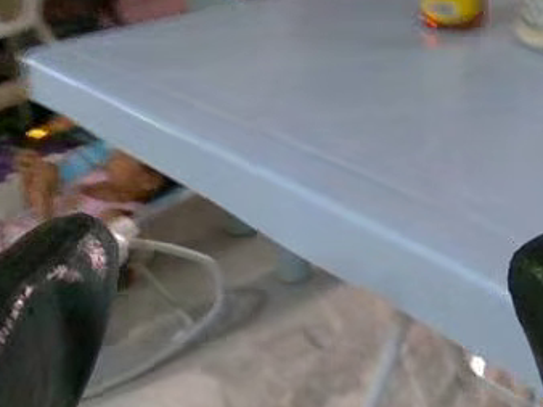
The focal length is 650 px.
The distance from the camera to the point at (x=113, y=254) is 10.4cm.
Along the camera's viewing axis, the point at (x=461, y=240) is 30.0cm out.
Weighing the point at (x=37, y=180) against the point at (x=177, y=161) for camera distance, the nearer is the point at (x=177, y=161).
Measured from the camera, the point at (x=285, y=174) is 36.9cm away.
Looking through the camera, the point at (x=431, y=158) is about 37.5cm away.
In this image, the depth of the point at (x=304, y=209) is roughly 35.4cm.
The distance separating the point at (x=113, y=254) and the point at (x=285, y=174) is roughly 26.8cm.
